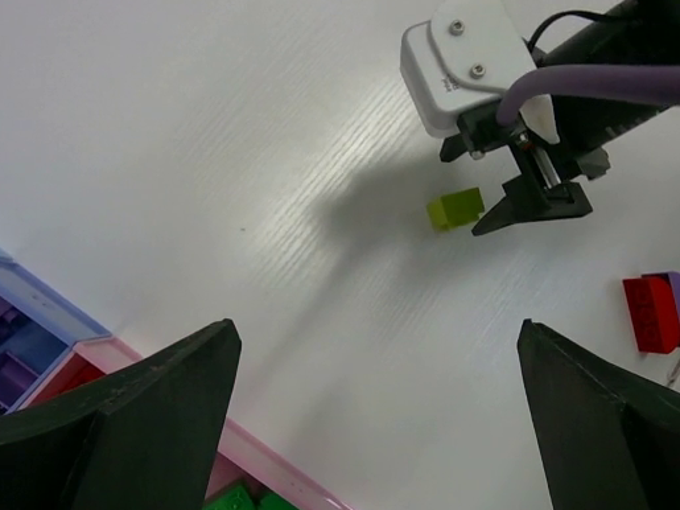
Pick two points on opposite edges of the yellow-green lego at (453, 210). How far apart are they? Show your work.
True span ≈ 4.1 cm
Opposite edges: (429, 218), (482, 202)
Span in pixels = sqrt((482 - 429)^2 + (218 - 202)^2) = 55 px
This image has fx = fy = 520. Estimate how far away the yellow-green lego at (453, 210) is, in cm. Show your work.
Depth = focal length * true span / span in pixels = 520 * 4.1 / 55 = 38.8 cm
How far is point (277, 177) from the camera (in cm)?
36.8
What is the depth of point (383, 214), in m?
0.39
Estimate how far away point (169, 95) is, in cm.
35.2
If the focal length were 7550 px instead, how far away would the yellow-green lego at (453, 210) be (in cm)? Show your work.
Depth = focal length * true span / span in pixels = 7550 * 4.1 / 55 = 562.8 cm
